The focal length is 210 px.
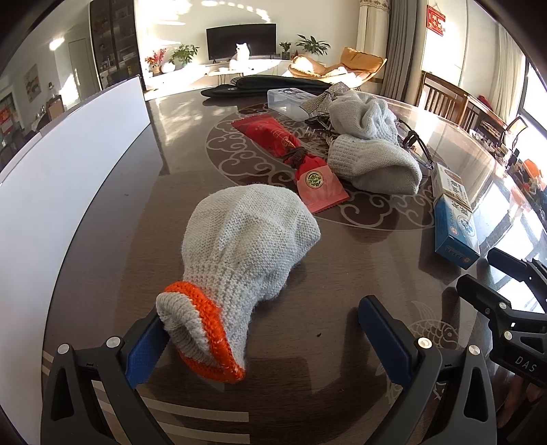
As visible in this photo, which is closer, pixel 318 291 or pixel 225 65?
pixel 318 291

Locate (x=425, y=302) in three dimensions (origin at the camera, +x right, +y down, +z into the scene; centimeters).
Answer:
(10.8, 4.4, 11.0)

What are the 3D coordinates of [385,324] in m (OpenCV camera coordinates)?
(0.052, 0.038, 0.077)

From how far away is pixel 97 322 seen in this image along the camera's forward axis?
0.329 ft

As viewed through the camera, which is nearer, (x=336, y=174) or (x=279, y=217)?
(x=279, y=217)

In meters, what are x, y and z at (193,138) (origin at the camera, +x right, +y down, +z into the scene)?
(-0.098, -0.129, 0.241)

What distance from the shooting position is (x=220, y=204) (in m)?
0.10

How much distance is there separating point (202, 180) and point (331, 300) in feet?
0.49

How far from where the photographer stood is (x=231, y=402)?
0.267ft

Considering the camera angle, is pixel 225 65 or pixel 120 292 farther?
pixel 225 65

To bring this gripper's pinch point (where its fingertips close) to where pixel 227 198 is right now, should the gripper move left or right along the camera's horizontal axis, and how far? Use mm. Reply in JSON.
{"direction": "left", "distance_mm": 20}

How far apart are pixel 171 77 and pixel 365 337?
124.09 inches

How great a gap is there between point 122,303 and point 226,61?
9.574ft

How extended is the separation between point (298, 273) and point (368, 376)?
76 mm

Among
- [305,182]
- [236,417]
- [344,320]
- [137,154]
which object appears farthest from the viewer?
[137,154]

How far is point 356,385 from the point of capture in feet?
0.28

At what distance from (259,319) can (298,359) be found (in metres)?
0.03

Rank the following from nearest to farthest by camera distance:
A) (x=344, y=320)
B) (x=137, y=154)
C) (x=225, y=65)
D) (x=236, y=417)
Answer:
1. (x=236, y=417)
2. (x=344, y=320)
3. (x=137, y=154)
4. (x=225, y=65)

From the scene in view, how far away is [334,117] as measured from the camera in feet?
0.55

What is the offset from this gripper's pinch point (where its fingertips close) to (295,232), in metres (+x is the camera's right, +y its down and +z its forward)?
(0.014, -0.038, -0.028)

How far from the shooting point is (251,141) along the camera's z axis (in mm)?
228

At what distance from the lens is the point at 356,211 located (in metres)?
0.16

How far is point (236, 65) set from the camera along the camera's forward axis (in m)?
1.81

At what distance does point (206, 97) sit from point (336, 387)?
1.699 feet

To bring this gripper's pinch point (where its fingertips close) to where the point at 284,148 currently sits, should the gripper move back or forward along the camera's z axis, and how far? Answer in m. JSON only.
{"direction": "forward", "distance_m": 0.033}

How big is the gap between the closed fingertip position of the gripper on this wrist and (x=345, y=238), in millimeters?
67

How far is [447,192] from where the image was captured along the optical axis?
14.5 centimetres
